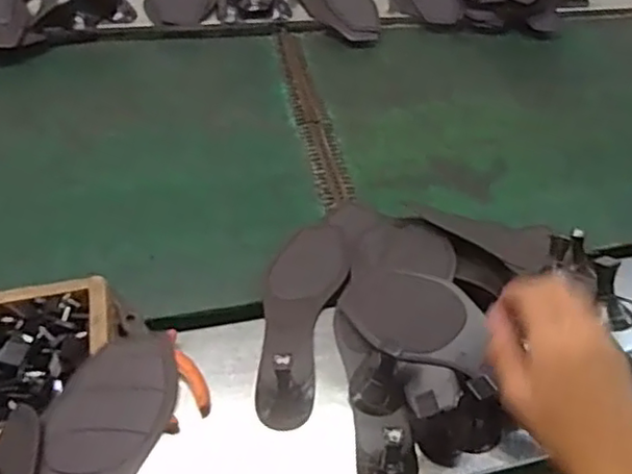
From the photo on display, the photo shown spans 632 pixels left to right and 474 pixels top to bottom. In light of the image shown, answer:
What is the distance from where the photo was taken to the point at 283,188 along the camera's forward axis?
0.798 m

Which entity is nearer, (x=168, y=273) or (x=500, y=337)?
(x=500, y=337)

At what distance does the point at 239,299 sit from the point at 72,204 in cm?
24.3

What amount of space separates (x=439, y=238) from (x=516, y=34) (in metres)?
0.569

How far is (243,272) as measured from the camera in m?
0.707

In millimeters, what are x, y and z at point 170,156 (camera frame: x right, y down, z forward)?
(-179, -100, 832)

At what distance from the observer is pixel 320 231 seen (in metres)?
0.746

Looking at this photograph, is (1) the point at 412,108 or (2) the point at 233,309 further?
(1) the point at 412,108

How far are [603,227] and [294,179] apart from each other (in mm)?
385

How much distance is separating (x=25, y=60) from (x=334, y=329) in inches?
25.53

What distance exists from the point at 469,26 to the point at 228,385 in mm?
783

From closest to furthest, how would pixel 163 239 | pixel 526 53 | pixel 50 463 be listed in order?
pixel 50 463 < pixel 163 239 < pixel 526 53

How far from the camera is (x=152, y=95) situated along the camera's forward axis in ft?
3.025

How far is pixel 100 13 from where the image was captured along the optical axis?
1.010 meters

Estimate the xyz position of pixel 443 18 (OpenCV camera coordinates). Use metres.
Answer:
(0.218, -0.376, 1.096)

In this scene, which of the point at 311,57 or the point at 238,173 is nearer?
the point at 238,173

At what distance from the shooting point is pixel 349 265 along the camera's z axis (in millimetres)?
694

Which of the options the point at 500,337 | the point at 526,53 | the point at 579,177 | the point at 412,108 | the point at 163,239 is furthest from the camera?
the point at 526,53

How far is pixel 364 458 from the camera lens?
1.798 feet

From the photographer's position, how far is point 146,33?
103.5 centimetres

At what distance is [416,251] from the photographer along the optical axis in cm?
67.7

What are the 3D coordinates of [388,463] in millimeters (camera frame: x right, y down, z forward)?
(59, 182, 527)

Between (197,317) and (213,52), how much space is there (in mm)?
512
